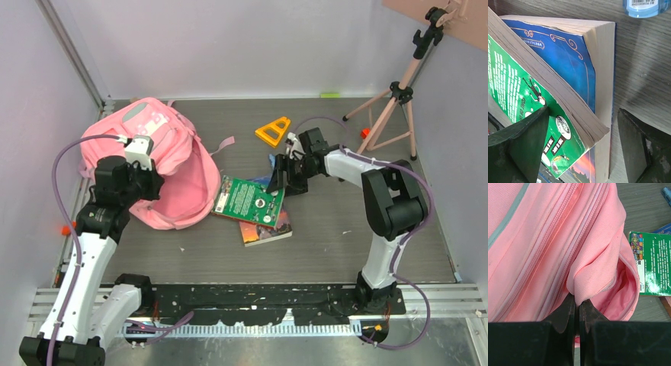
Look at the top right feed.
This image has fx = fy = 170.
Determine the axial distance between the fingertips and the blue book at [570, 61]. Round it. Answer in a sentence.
Projected onto the approach axis, the distance from the fingertips to the blue book at [570, 61] comes to 2 cm.

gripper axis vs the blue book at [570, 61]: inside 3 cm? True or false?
False

